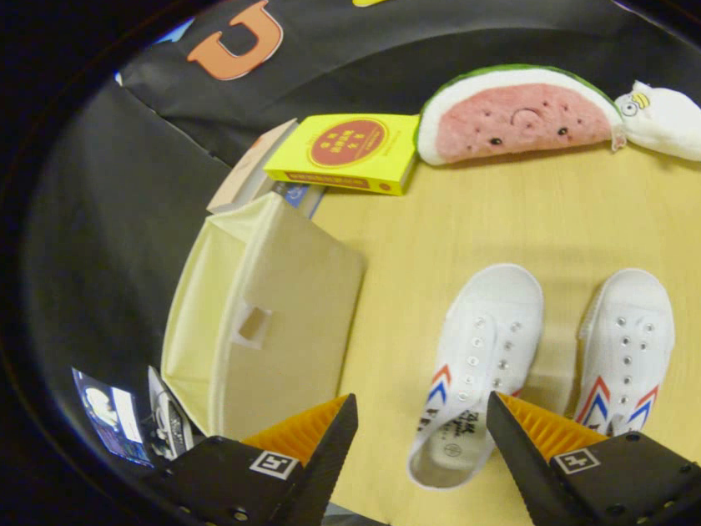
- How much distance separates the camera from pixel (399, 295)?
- about 30.9 centimetres
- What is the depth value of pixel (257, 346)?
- about 21.9 centimetres
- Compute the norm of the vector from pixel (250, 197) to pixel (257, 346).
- about 37.0 centimetres
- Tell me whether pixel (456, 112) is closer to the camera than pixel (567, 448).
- nope
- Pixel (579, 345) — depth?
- about 16.4 centimetres
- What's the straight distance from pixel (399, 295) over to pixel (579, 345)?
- about 20.7 centimetres
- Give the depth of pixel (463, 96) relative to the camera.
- about 23.8 centimetres
